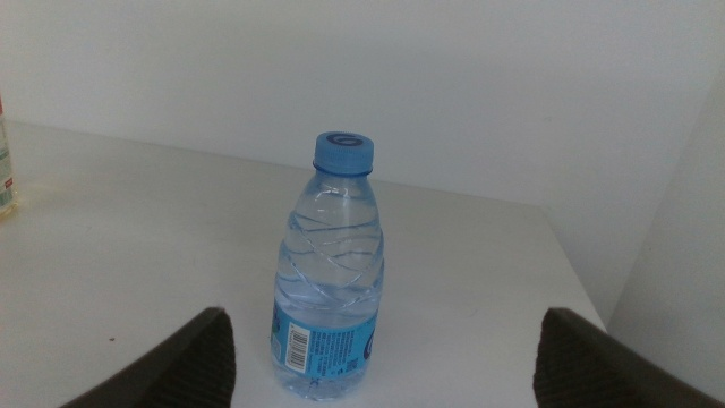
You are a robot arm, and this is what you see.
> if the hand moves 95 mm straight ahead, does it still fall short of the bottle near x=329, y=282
Yes.
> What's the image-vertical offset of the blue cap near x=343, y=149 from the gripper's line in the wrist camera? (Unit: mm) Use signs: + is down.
-5
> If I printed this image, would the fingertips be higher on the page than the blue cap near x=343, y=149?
No.
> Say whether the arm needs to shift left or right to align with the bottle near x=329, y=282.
left
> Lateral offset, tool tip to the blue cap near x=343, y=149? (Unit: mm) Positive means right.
-17
